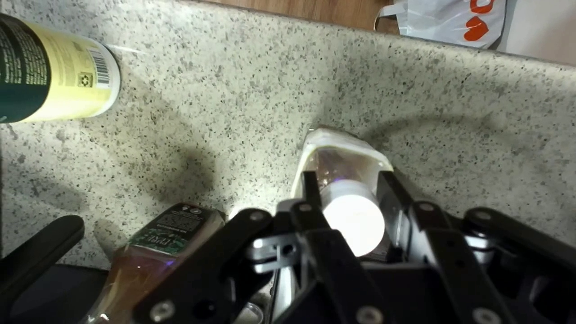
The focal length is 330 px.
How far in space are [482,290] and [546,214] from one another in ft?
1.23

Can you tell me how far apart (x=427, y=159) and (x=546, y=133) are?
12.5 cm

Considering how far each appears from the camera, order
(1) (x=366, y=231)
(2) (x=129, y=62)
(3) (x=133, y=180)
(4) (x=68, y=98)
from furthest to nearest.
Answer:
(3) (x=133, y=180) > (2) (x=129, y=62) > (4) (x=68, y=98) > (1) (x=366, y=231)

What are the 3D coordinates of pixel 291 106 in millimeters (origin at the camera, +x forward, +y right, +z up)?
(354, 1, 60)

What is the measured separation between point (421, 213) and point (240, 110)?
0.27 m

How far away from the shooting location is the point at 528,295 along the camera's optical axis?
0.11 m

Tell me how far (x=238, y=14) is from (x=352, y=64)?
0.13 metres

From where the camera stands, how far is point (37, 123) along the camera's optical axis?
1.216ft

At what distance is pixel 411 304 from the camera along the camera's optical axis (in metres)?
0.08

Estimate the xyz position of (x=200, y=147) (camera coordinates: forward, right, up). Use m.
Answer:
(0.367, -0.100, 0.017)

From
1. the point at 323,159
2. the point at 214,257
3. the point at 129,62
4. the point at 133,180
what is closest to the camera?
the point at 214,257

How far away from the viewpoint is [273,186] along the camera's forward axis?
372 mm

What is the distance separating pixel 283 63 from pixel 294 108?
0.156 feet

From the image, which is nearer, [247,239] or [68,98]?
[247,239]

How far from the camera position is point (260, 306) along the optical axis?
40.0 centimetres

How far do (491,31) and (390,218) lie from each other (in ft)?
3.26

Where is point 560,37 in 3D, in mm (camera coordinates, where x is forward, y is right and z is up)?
(802, 657, 304)

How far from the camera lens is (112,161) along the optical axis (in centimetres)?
37.5

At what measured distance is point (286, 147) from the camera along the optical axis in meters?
0.36

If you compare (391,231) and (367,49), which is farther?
(367,49)

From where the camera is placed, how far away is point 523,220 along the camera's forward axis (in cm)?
36.8

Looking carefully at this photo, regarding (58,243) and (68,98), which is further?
(58,243)

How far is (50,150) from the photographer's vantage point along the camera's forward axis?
376 mm
